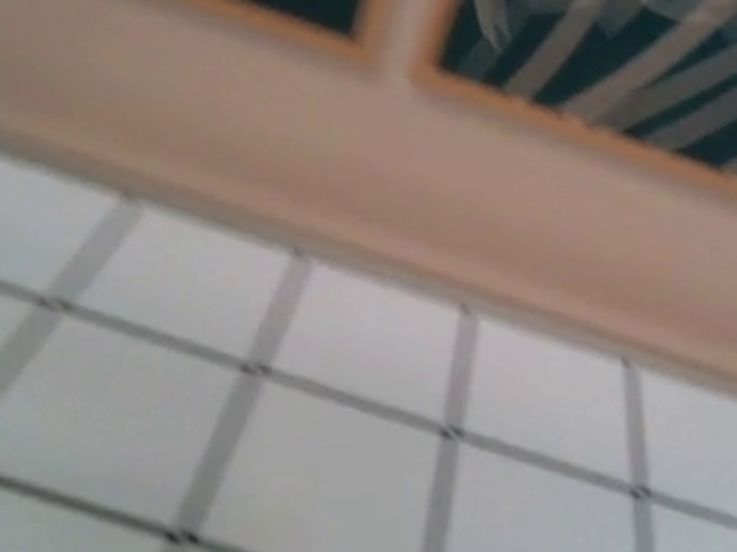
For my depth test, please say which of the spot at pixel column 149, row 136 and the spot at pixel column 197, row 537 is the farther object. spot at pixel column 149, row 136
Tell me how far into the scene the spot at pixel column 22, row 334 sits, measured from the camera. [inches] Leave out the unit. 15.7
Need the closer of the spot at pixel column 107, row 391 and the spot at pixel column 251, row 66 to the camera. spot at pixel column 107, row 391
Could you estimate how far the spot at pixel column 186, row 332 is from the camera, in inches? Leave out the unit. 16.8
